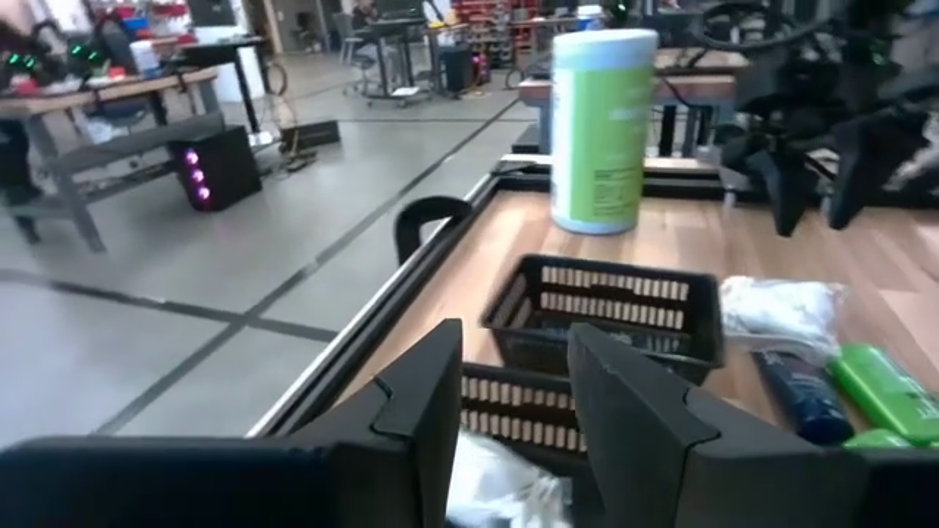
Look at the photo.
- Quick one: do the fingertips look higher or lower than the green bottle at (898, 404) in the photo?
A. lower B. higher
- B
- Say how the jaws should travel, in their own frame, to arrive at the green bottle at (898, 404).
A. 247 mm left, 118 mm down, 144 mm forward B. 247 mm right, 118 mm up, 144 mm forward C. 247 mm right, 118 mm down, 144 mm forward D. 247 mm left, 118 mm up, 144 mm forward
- C
